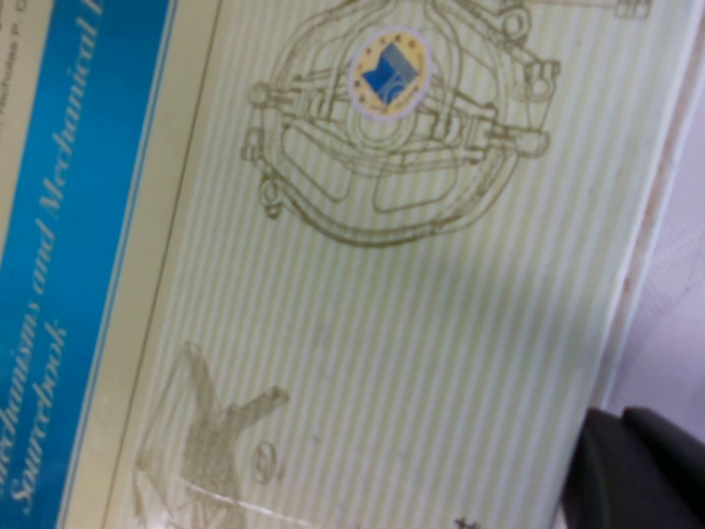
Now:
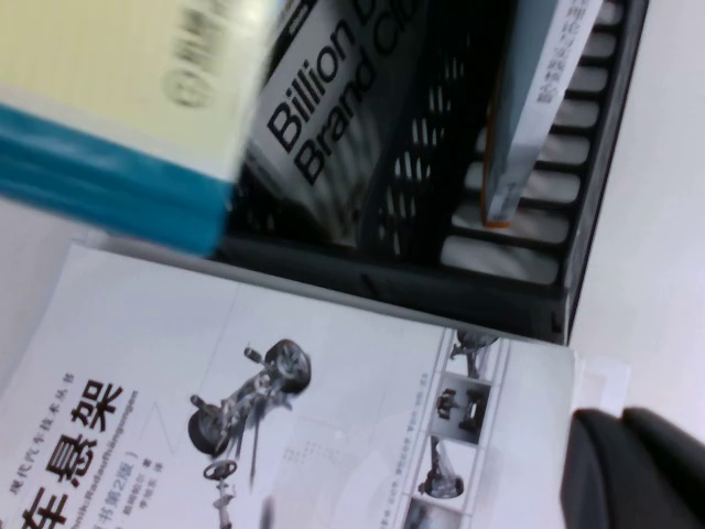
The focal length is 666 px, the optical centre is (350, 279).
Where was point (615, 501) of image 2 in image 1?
on the gripper
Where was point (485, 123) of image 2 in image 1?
out of view
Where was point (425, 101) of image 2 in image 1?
out of view
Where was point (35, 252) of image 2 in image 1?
out of view
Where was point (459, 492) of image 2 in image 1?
out of view
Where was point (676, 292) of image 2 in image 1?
out of view
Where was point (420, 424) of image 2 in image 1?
out of view
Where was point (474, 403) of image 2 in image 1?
out of view
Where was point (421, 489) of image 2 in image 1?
out of view
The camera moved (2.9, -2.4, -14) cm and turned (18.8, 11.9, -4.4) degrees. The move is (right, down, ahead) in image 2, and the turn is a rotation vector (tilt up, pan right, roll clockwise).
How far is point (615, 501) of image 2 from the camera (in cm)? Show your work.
In image 1: it moves with the camera, so can't triangulate
Depth by eye ≈ 8.7 cm
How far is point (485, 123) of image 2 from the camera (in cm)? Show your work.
In image 1: out of view, so can't triangulate
Depth by eye ≈ 38.7 cm
